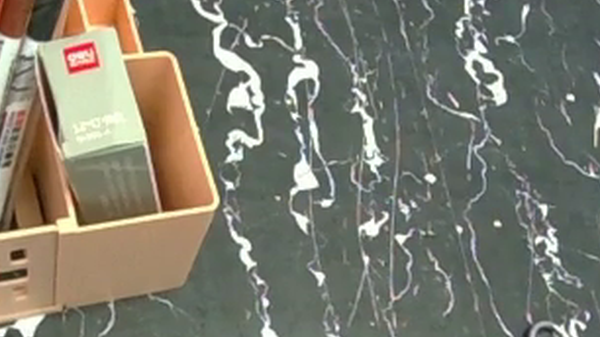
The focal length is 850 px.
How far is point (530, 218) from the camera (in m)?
0.522
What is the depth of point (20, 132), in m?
0.371
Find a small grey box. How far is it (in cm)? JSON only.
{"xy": [99, 132], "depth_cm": 32.0}
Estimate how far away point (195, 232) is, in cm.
38.5
